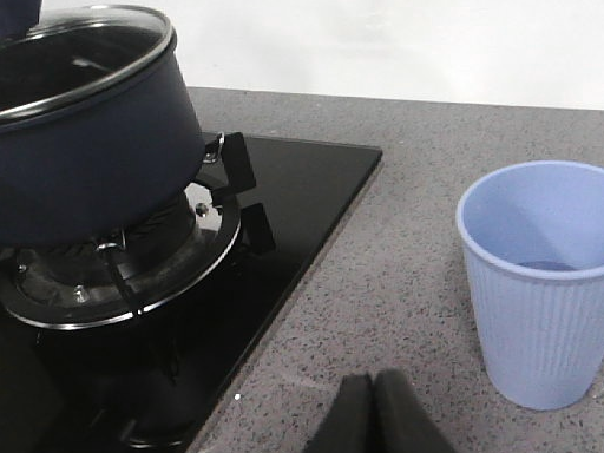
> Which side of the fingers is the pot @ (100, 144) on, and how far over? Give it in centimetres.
Left 14.9 centimetres
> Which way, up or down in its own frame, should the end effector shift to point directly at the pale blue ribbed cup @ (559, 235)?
Down
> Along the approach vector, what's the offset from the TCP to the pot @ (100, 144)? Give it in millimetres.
222 millimetres
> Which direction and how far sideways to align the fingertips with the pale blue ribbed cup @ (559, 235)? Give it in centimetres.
Right 9.4 centimetres
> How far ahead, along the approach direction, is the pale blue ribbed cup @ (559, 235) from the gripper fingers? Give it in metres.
0.180 metres
